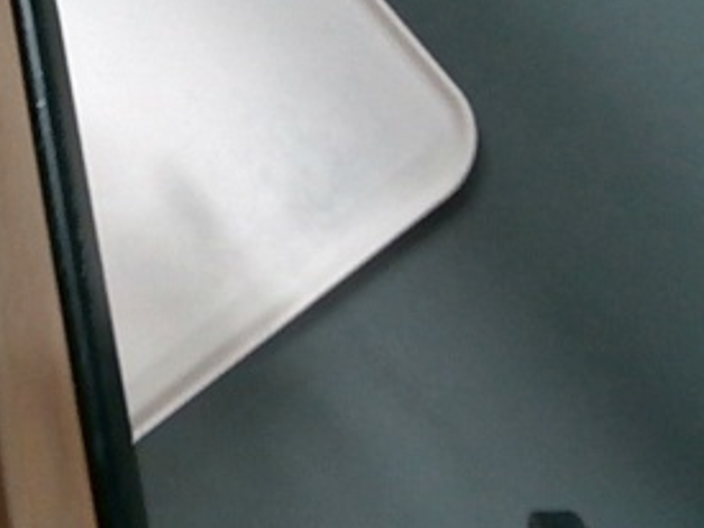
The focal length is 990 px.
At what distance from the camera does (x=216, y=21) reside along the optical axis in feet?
1.542

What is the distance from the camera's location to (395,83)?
18.17 inches

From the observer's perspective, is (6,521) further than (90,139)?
No

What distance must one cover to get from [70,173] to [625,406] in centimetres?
33.2

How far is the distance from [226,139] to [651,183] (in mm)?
196

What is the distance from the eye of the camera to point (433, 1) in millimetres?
465

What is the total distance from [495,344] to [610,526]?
0.091m

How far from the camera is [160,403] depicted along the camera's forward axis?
18.00 inches

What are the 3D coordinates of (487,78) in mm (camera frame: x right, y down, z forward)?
(63, -87, 460)

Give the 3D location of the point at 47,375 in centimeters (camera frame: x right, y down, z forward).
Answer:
(-6.6, 2.4, 21.3)

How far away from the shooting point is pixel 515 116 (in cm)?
45.8

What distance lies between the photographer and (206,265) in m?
0.461

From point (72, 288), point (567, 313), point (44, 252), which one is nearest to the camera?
point (72, 288)

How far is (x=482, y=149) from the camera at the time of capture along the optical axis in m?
0.458

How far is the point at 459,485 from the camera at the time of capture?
0.447 m

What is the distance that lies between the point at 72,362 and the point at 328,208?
299 mm

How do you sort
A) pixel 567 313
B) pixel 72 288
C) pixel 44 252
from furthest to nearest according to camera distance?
pixel 567 313, pixel 44 252, pixel 72 288

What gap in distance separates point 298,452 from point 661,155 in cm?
21.2

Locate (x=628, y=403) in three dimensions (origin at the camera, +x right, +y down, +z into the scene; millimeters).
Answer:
(120, 60, 445)

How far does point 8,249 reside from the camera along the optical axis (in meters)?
0.205

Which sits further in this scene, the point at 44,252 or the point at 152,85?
the point at 152,85

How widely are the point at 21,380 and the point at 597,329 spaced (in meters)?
0.304

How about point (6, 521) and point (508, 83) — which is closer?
point (6, 521)
